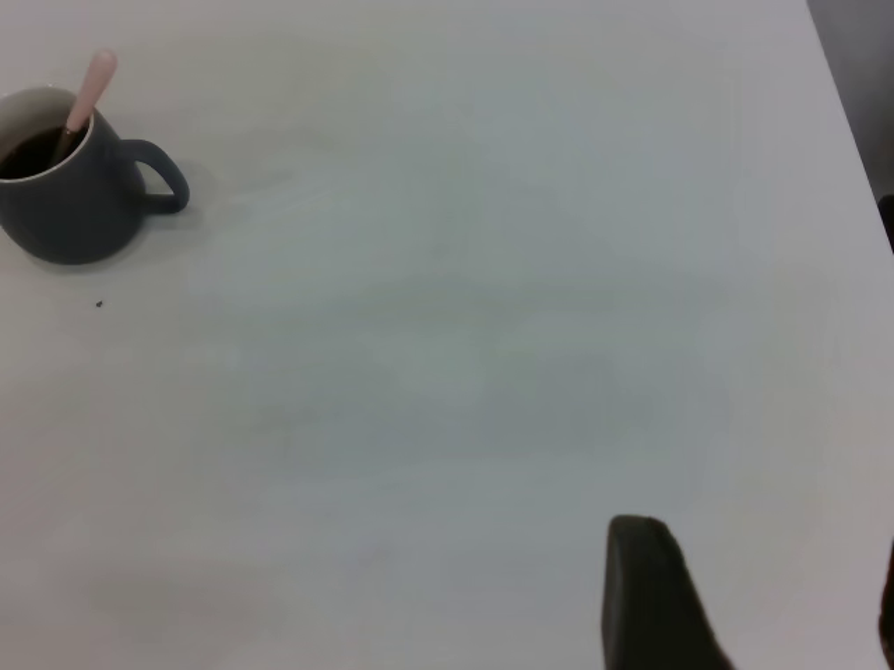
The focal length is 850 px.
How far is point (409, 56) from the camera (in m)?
0.67
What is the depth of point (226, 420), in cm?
51.7
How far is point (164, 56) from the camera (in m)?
0.68
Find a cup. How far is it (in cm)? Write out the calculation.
Location: (71, 203)
Edge pixels: (94, 112), (94, 261)
Span in the image = 261 - 112 = 149 px
Physical span ≈ 10.2 cm
Distance = focal length × physical span / span in the image = 850 × 10.2 / 149 = 58.2 cm
